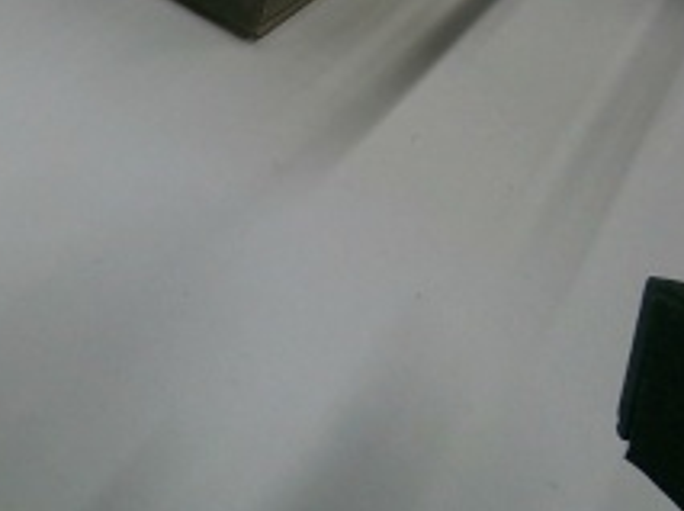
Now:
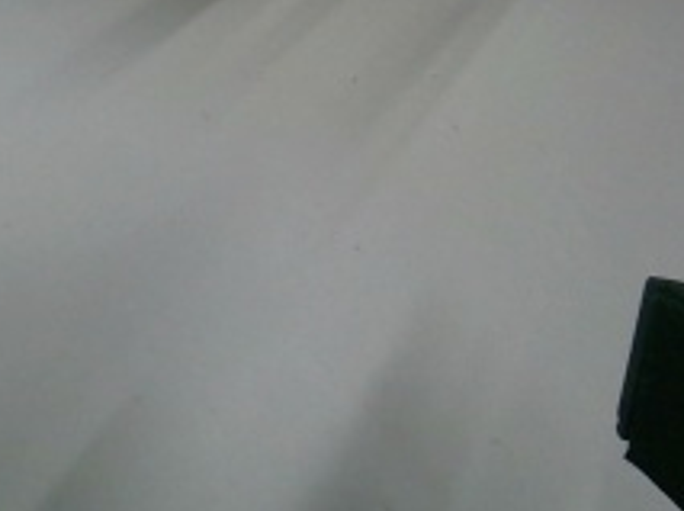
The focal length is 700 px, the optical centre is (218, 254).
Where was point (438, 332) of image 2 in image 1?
[496, 386]
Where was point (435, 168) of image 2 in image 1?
[492, 228]
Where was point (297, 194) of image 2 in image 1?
[361, 246]
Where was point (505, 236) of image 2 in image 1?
[560, 296]
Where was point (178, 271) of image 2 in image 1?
[250, 314]
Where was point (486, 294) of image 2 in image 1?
[542, 351]
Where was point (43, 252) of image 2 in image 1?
[124, 288]
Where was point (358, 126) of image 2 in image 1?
[418, 184]
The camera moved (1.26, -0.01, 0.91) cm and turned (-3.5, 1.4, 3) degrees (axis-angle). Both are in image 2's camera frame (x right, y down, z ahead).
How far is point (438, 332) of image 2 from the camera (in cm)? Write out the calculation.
Same point in image 1: (496, 386)
Lens distortion: small
Corrected for the turn = (496, 386) rotated by (3.5, -1.4, -3) degrees = (479, 327)
Parallax in x = 479 - 438 = 41 px
Pixels from centre = 479 - 218 = 261 px
Depth = (focal length × move right - pixels from centre × move ahead) / parallax = (700 × 1.26 - 261 × 0.91) / 41 = (882 - 237.51) / 41 = 644.49 / 41 = 15.7 cm
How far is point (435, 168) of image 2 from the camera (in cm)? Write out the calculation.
Same point in image 1: (492, 228)
Lens distortion: small
Corrected for the turn = (492, 228) rotated by (3.5, -1.4, -3) degrees = (471, 172)
Parallax in x = 471 - 435 = 36 px
Pixels from centre = 471 - 218 = 253 px
Depth = (focal length × move right - pixels from centre × move ahead) / parallax = (700 × 1.26 - 253 × 0.91) / 36 = (882 - 230.23) / 36 = 651.77 / 36 = 18.1 cm
